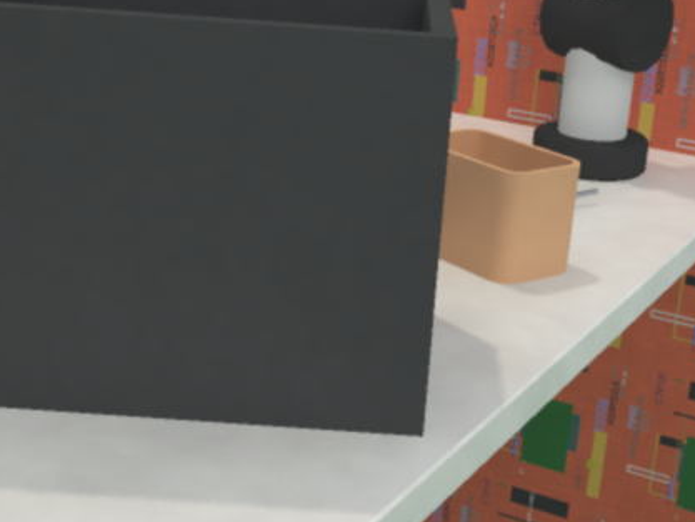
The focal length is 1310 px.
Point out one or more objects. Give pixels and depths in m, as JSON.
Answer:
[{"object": "bin", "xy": [507, 207], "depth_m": 0.951}]

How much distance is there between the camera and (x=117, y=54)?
66.3 cm

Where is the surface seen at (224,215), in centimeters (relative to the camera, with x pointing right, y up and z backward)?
(-6.4, 2.3, -68.8)

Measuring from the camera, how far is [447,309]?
914 mm

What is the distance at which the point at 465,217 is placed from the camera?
98.4cm

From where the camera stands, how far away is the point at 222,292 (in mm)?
702

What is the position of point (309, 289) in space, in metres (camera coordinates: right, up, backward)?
(-0.020, -0.015, -0.699)

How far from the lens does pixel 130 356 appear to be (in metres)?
0.716

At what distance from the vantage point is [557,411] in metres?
1.543

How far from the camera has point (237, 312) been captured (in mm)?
705

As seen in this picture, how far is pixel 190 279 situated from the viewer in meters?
0.700

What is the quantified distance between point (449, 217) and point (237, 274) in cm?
33.3
